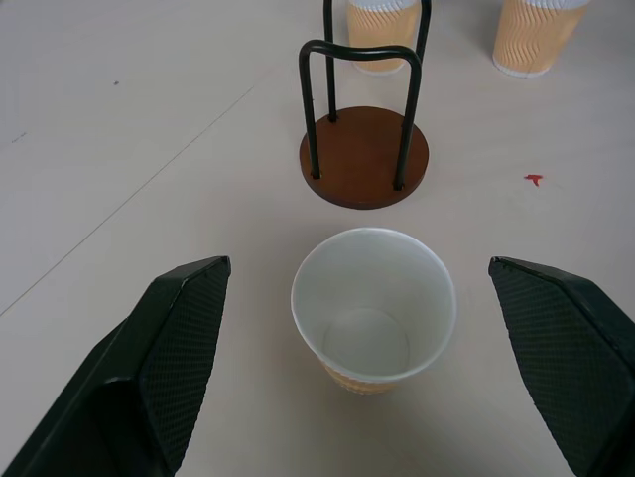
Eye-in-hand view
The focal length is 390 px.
**Question:** Say whether the holder @ column 364, row 153 sits closer to the lens than pixel column 170, row 117 does.
**Answer:** Yep.

**Question:** Say whether pixel column 229, row 135 sits closer to the lens than pixel column 387, row 240 does.
**Answer:** Nope.

**Question:** Say whether pixel column 272, row 441 sits closer to the lens than pixel column 487, row 63 does.
**Answer:** Yep.

**Question:** Say whether pixel column 313, row 206 sits closer to the lens than pixel column 404, row 311 does.
**Answer:** Nope.

